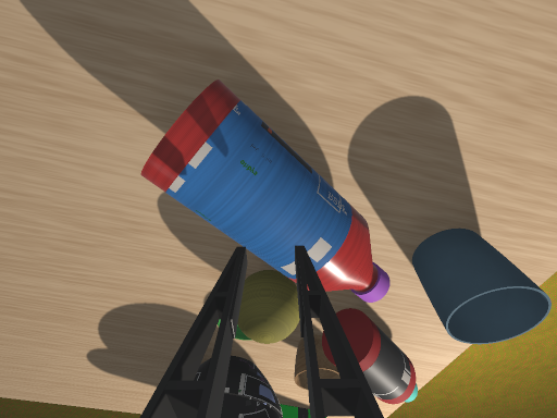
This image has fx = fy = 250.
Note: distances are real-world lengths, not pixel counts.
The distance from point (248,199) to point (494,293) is 0.230 m.
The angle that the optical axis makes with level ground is 58°.
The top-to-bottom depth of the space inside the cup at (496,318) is 0.062 m.
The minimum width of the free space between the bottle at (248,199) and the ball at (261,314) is 0.021 m.
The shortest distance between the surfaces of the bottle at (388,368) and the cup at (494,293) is 0.060 m.
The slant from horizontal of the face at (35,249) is 0°.
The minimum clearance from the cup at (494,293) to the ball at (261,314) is 0.106 m.
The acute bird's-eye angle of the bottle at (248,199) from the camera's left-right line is 43°.
